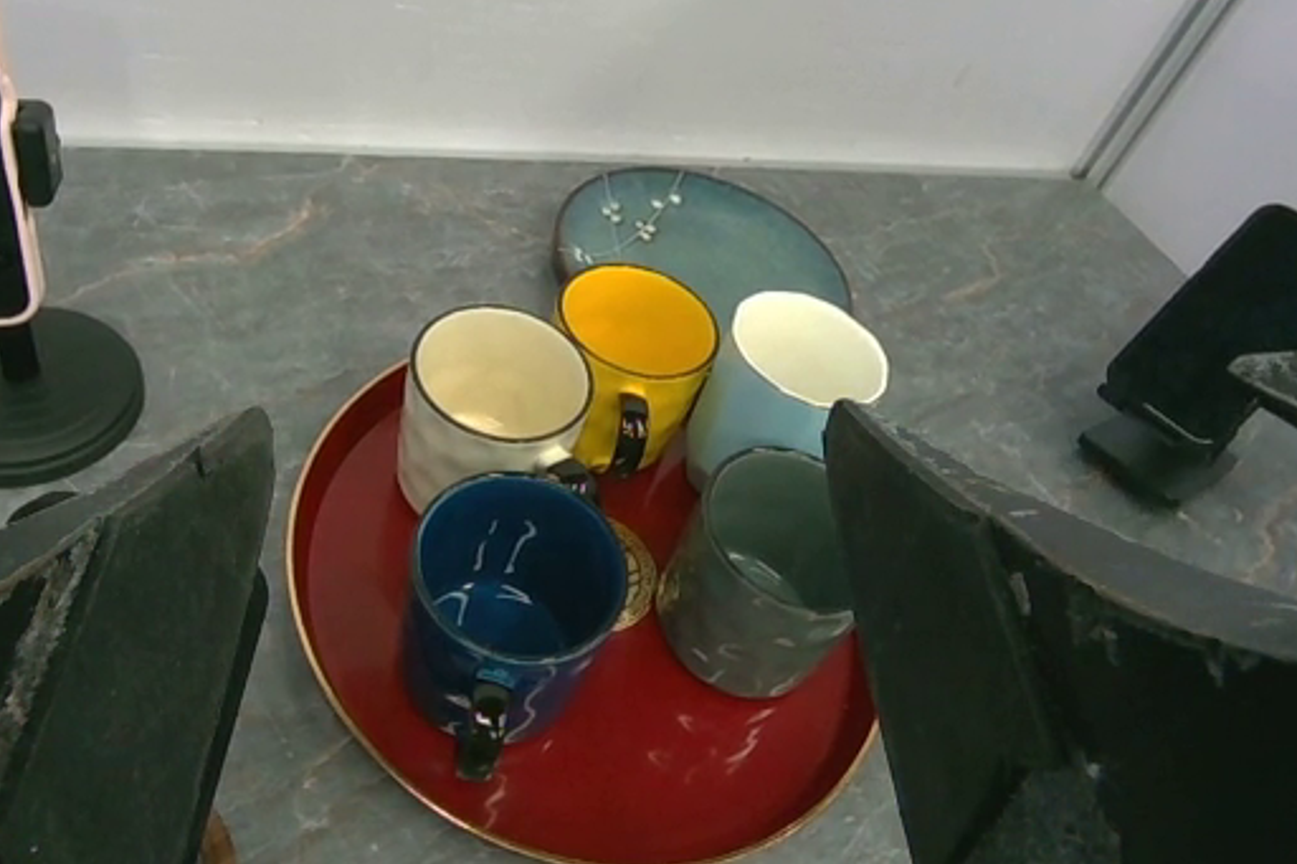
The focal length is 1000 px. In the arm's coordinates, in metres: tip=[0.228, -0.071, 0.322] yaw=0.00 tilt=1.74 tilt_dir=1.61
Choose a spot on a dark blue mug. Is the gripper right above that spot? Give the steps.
Dark blue mug: at (515, 581)
Where the gripper would land: below the picture
Gap right in the picture ~ 0.044 m
Gap up in the picture ~ 0.166 m
Picture right, in the arm's axes = (cos(yaw), sin(yaw)) = (cos(0.00), sin(0.00)) = (1.000, 0.000)
Picture up, in the arm's axes = (-sin(yaw), cos(yaw)) = (0.000, 1.000)
Move = gap right * picture right + gap up * picture up = 0.044 * (1.000, 0.000) + 0.166 * (0.000, 1.000) = (0.044, 0.166) m
New position = tip + move = (0.228, -0.071) + (0.044, 0.166) = (0.272, 0.095) m
Distance to move = sqrt(0.044**2 + 0.166**2) = 0.172 m
Lined up (within 0.02 m)? 0.172 >= 0.02, so no
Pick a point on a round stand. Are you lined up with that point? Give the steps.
Round stand: at (18, 399)
Where the gripper would land: below the picture
Gap right in the picture ~ -0.205 m
Gap up in the picture ~ 0.238 m
Picture right, in the arm's axes = (cos(yaw), sin(yaw)) = (cos(0.00), sin(0.00)) = (1.000, 0.000)
Picture up, in the arm's axes = (-sin(yaw), cos(yaw)) = (0.000, 1.000)
Move = gap right * picture right + gap up * picture up = -0.205 * (1.000, 0.000) + 0.238 * (0.000, 1.000) = (-0.205, 0.238) m
New position = tip + move = (0.228, -0.071) + (-0.205, 0.238) = (0.023, 0.167) m
Distance to move = sqrt((-0.205)**2 + 0.238**2) = 0.314 m
Lined up (within 0.02 m)? 0.314 >= 0.02, so no
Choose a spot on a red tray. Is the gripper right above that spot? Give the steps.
Red tray: at (596, 784)
Where the gripper would land: below the picture
Gap right in the picture ~ 0.087 m
Gap up in the picture ~ 0.089 m
Picture right, in the arm's axes = (cos(yaw), sin(yaw)) = (cos(0.00), sin(0.00)) = (1.000, 0.000)
Picture up, in the arm's axes = (-sin(yaw), cos(yaw)) = (0.000, 1.000)
Move = gap right * picture right + gap up * picture up = 0.087 * (1.000, 0.000) + 0.089 * (0.000, 1.000) = (0.087, 0.089) m
New position = tip + move = (0.228, -0.071) + (0.087, 0.089) = (0.315, 0.018) m
Distance to move = sqrt(0.087**2 + 0.089**2) = 0.124 m
Lined up (within 0.02 m)? 0.124 >= 0.02, so no
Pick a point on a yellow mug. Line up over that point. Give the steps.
Yellow mug: at (642, 340)
Where the gripper would land: below the picture
Gap right in the picture ~ 0.104 m
Gap up in the picture ~ 0.306 m
Picture right, in the arm's axes = (cos(yaw), sin(yaw)) = (cos(0.00), sin(0.00)) = (1.000, 0.000)
Picture up, in the arm's axes = (-sin(yaw), cos(yaw)) = (0.000, 1.000)
Move = gap right * picture right + gap up * picture up = 0.104 * (1.000, 0.000) + 0.306 * (0.000, 1.000) = (0.104, 0.306) m
New position = tip + move = (0.228, -0.071) + (0.104, 0.306) = (0.332, 0.235) m
Distance to move = sqrt(0.104**2 + 0.306**2) = 0.323 m
Lined up already (within 0.02 m)? 0.323 >= 0.02, so no
